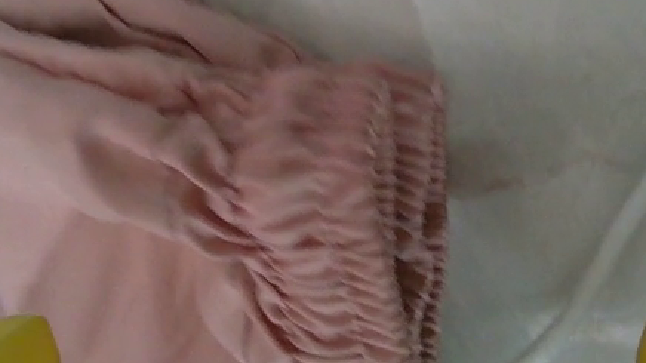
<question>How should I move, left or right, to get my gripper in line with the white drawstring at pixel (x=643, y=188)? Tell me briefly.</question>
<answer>Confirmed: right.</answer>
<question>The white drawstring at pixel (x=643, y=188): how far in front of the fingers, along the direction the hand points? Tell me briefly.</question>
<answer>Approx. 40 mm.</answer>
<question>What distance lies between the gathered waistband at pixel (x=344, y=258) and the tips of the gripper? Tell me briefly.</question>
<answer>approx 28 mm</answer>
